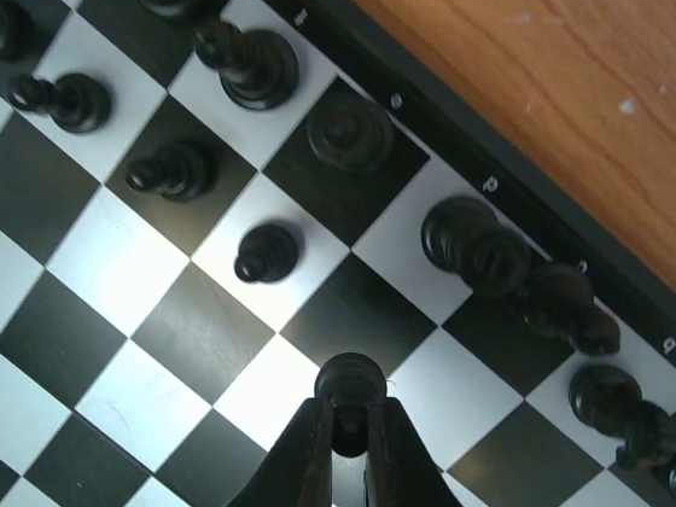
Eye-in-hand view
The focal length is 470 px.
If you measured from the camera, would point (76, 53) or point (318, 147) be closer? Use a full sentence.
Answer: The nearer to the camera, of point (76, 53) and point (318, 147), is point (318, 147).
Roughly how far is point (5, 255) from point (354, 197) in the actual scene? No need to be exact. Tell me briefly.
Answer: Point (5, 255) and point (354, 197) are 10 centimetres apart.
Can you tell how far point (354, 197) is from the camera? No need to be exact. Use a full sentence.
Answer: From where the picture was taken, point (354, 197) is about 12 centimetres away.
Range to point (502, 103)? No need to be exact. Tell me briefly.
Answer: The camera's distance to point (502, 103) comes out to 13 centimetres.
